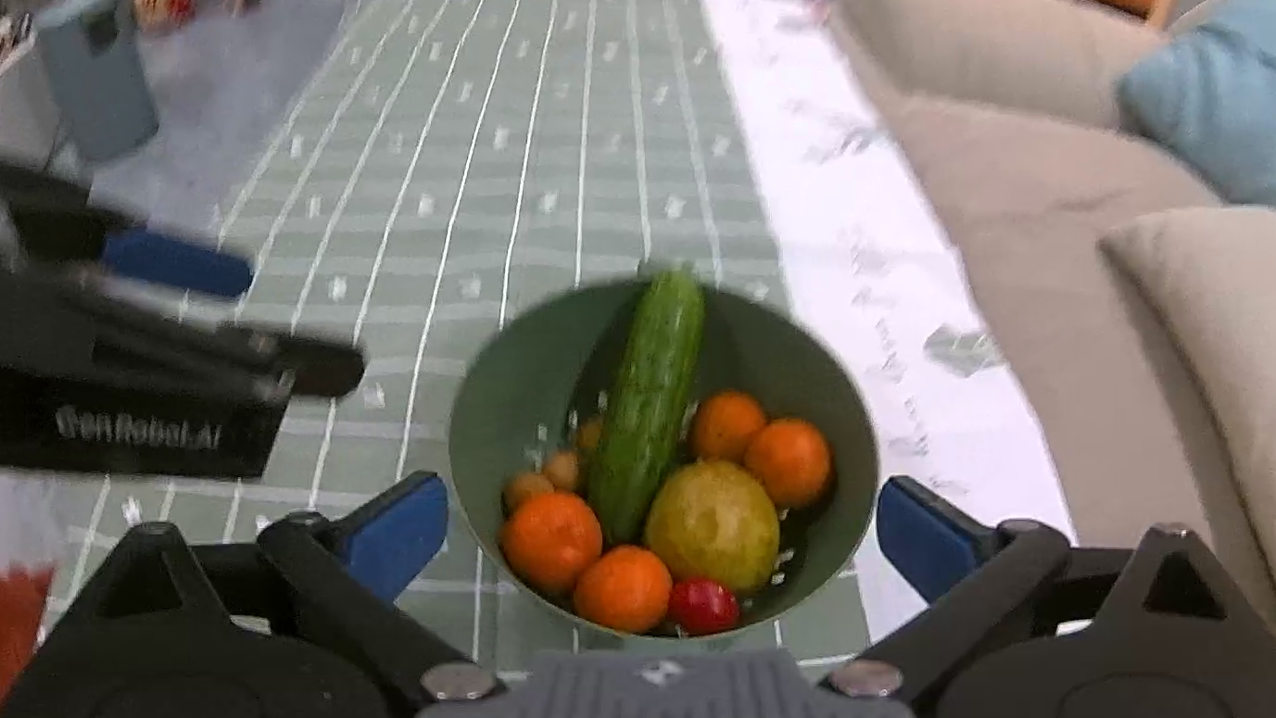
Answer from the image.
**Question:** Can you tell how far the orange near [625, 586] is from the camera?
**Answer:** 275 mm

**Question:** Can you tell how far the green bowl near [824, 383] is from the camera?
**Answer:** 346 mm

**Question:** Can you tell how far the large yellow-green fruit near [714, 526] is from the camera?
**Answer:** 295 mm

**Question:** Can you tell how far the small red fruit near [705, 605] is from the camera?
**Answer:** 272 mm

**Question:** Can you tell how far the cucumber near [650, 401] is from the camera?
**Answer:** 336 mm

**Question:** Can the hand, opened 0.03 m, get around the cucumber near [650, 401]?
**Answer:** no

